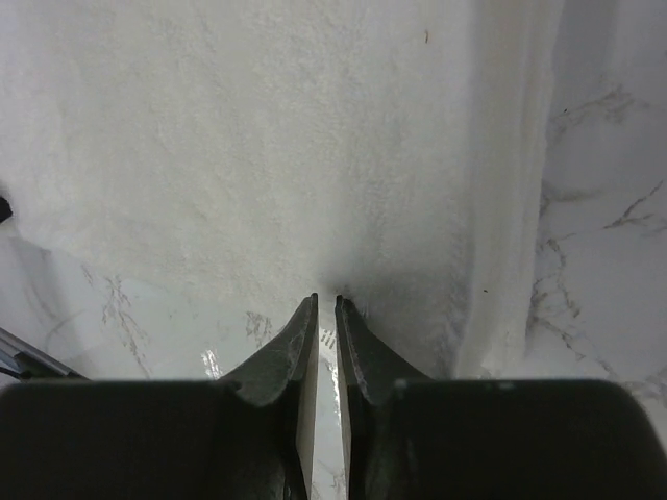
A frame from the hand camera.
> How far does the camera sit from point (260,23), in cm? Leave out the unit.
14.7
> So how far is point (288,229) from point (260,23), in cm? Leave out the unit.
8.0
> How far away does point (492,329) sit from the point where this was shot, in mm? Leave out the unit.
141
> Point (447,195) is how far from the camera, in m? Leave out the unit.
0.133
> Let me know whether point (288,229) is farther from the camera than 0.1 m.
yep
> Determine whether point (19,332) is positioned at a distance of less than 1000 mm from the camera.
yep
